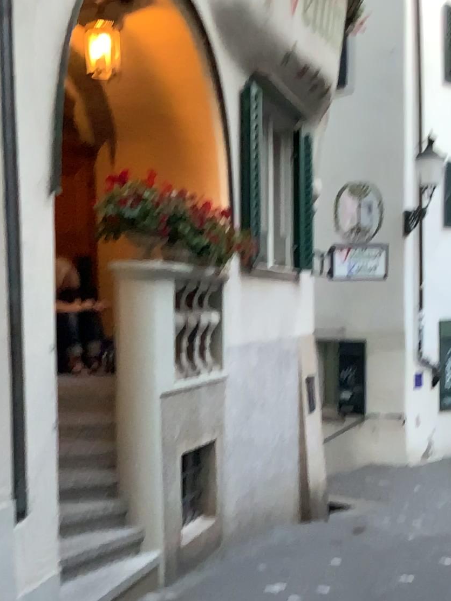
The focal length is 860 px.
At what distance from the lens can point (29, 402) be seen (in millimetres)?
4250

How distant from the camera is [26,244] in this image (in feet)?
13.9

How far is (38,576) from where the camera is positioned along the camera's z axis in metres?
4.29

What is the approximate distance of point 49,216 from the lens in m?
4.54

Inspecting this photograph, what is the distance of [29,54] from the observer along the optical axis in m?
4.36

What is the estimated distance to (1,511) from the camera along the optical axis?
400cm
